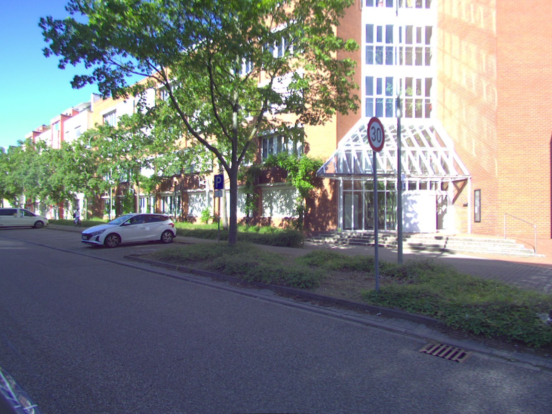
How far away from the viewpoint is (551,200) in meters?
16.5

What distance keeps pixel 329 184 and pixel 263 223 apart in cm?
610

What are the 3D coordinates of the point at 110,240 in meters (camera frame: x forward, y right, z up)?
(14.44, -6.96, -1.38)

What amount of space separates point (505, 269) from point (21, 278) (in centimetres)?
1181

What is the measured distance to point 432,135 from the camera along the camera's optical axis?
2117 cm

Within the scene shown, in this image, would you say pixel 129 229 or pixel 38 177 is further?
pixel 38 177

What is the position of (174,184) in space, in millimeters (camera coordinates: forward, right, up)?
(29995, -8882, 1937)

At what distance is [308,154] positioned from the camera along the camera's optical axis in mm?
21320

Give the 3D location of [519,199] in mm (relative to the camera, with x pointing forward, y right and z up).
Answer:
(16463, 11634, 361)

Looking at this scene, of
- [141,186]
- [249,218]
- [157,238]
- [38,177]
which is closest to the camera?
[157,238]

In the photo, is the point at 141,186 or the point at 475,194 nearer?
the point at 475,194

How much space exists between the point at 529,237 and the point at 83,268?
17.2 m

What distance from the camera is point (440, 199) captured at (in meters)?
21.5

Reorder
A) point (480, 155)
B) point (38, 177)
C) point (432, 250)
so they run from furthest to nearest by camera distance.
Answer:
point (38, 177)
point (480, 155)
point (432, 250)

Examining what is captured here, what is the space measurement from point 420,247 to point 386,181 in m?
7.76

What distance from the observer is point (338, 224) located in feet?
65.5

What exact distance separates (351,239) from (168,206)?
20.6 meters

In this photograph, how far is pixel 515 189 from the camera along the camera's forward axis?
16490mm

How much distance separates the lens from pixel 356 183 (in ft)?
71.1

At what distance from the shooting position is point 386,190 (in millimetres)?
20166

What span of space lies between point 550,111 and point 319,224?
41.3ft

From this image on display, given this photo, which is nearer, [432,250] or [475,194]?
[432,250]

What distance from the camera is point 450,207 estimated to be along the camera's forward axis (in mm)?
20428
